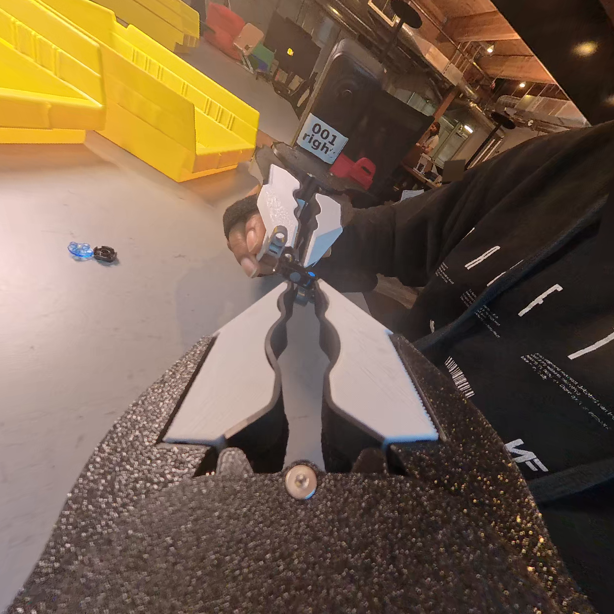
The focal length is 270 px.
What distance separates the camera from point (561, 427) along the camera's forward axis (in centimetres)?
16.4

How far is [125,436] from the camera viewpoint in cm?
6.3

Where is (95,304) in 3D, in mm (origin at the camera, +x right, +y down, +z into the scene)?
(-152, -2, 196)

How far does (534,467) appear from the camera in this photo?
16.8cm

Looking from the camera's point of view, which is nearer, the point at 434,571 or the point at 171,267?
the point at 434,571

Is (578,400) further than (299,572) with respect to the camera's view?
Yes

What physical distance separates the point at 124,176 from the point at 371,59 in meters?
0.29

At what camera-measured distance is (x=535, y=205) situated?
26.0 centimetres

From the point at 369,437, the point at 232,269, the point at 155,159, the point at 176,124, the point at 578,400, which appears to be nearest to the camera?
the point at 369,437

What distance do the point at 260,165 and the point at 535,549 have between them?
0.22 meters

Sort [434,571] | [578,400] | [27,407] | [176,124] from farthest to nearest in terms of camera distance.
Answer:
[176,124] > [578,400] > [27,407] > [434,571]

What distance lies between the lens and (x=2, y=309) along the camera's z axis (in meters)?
0.17

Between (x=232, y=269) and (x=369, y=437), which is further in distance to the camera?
(x=232, y=269)

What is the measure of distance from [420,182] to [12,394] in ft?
13.68

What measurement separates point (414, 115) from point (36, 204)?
1361 mm

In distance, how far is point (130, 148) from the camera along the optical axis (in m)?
0.37

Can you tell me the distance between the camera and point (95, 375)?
0.16m

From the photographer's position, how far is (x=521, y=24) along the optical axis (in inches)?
123.33

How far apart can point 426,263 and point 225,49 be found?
3359 mm

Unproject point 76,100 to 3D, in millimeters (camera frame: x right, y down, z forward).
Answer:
(-238, -213, 285)

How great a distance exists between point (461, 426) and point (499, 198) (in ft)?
1.08

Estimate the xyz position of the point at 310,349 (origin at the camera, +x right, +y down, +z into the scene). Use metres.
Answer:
(0.004, 0.044, 0.273)

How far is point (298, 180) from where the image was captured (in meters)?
0.21
